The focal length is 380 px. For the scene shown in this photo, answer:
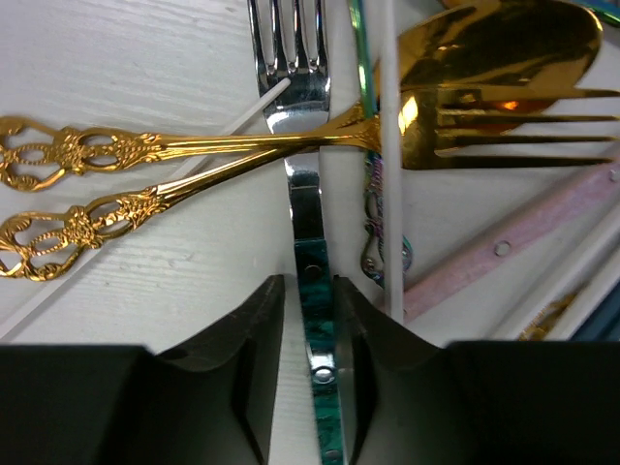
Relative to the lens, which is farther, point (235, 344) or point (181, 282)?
point (181, 282)

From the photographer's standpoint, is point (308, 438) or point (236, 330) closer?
point (236, 330)

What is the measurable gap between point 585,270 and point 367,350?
0.132 m

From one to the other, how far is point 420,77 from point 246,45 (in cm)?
5.8

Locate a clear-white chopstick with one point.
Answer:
[390, 145]

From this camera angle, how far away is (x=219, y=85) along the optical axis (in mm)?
127

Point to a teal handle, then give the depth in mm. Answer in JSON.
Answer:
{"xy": [318, 320], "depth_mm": 148}

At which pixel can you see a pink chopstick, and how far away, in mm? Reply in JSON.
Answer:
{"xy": [523, 237], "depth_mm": 148}

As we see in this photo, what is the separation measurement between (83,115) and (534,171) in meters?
0.162

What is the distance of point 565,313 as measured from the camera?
0.160 metres

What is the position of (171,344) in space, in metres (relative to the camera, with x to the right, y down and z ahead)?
(-0.056, 0.047, 0.158)

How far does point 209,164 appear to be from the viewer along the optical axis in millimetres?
136

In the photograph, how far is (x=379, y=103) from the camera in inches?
4.97

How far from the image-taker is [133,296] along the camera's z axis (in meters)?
0.151

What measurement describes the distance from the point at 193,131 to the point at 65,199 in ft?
0.177

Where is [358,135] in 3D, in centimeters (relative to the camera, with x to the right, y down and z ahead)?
(1.8, -3.2, 12.9)

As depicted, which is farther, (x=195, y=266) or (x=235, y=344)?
(x=195, y=266)

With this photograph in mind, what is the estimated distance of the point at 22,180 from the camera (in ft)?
0.435

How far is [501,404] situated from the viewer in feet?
0.098

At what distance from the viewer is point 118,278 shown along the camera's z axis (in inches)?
5.82
